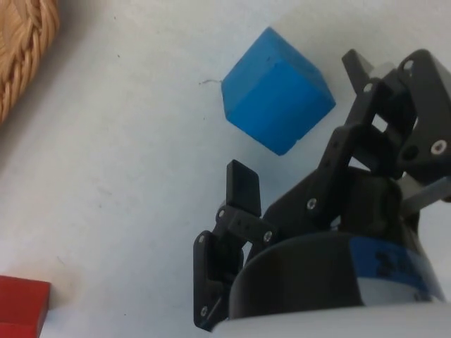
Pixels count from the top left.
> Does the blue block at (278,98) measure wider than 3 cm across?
Yes.
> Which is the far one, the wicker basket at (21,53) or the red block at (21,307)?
The red block.
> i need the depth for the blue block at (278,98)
25.3 cm.
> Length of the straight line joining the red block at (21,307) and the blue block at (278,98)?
30.8 cm.
